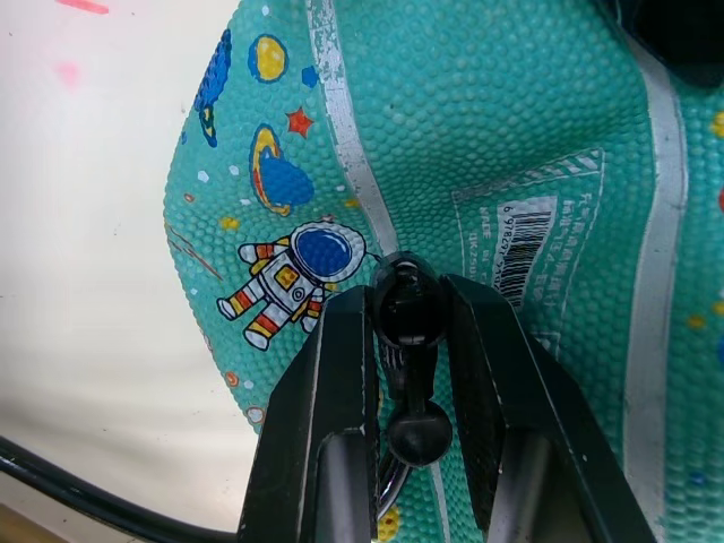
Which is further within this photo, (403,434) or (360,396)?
(403,434)

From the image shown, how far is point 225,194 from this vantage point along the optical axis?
0.331 ft

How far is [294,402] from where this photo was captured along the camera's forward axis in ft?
0.221

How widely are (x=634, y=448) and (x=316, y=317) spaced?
0.070 m

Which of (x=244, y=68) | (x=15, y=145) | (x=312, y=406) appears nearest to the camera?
(x=312, y=406)

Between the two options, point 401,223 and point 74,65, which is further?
point 74,65

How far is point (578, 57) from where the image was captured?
0.074m

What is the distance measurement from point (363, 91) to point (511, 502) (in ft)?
0.241

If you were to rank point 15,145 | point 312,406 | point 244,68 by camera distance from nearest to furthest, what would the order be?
point 312,406
point 244,68
point 15,145

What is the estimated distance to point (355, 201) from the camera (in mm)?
100

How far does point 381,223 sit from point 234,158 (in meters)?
0.036

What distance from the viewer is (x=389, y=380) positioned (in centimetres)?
9.7

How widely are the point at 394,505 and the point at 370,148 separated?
3.23 inches

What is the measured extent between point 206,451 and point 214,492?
0.74 inches

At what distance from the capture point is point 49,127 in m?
0.141

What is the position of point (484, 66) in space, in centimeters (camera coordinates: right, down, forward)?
(2.1, -3.6, 7.7)

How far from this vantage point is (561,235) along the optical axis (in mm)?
90

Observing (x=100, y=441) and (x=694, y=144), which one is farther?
(x=100, y=441)

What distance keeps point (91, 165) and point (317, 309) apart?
0.100 metres

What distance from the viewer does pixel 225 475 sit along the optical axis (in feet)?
0.586

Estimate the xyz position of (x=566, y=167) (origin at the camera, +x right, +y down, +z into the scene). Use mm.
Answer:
(40, -20, 87)

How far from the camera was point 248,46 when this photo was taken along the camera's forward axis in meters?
0.087

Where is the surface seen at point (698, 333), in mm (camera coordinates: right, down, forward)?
(54, 10, 70)
